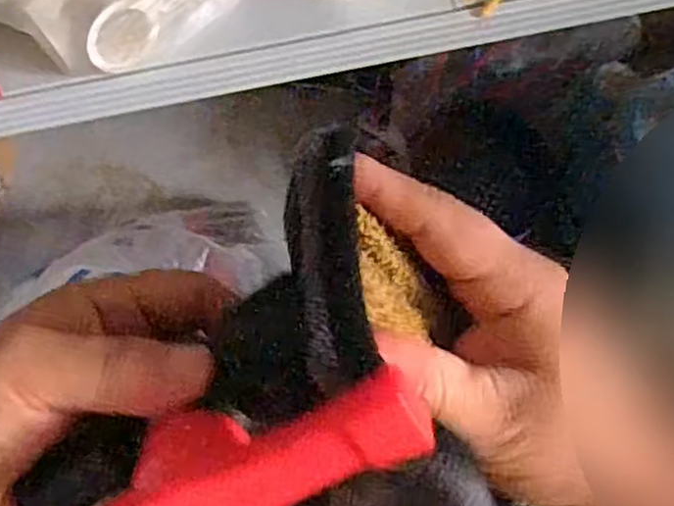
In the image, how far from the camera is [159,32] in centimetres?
59.5

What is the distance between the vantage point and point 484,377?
20.5 centimetres

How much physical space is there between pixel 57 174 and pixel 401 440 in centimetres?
75.5

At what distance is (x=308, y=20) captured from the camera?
64.8 cm

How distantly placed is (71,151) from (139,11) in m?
0.312

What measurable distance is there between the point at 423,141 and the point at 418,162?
0.025 metres

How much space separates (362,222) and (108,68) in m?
0.439

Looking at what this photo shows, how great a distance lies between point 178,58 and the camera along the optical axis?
62.6 centimetres

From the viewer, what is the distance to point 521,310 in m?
0.210

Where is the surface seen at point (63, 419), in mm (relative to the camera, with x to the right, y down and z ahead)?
(-82, 49, 214)

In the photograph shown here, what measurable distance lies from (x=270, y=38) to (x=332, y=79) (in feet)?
0.712

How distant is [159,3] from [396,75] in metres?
0.337

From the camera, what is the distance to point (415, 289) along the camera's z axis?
22.1 cm

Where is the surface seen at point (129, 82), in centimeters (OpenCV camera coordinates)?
(-18.4, -15.1, 63.2)

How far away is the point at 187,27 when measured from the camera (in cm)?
61.4

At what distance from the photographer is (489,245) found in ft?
0.689

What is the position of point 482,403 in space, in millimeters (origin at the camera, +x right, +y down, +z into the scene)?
(40, 41, 203)

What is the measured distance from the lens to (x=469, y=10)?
2.090 feet
